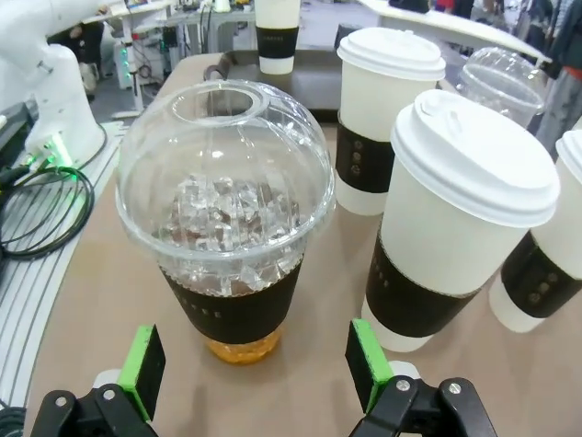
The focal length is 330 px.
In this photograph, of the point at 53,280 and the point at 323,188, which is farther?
the point at 53,280

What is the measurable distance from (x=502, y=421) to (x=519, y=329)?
87mm

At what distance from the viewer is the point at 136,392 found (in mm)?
84

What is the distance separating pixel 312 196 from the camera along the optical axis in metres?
0.12

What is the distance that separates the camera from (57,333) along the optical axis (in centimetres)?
21.8

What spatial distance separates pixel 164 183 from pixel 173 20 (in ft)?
7.80

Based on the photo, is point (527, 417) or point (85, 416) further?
point (527, 417)

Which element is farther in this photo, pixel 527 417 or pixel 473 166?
pixel 527 417

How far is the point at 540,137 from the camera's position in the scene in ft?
6.76

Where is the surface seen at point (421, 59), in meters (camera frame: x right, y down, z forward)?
(0.094, -0.116, 0.210)

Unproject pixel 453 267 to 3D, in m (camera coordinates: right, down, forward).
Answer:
(0.076, 0.022, 0.142)

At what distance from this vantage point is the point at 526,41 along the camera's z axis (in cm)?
290.5

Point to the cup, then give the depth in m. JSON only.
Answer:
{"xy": [226, 210], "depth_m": 0.107}

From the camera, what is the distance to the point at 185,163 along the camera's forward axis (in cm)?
10.9

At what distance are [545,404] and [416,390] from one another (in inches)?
8.72

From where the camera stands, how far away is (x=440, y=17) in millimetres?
1642

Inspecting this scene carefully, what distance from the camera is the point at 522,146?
128mm

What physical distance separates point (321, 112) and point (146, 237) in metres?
0.38
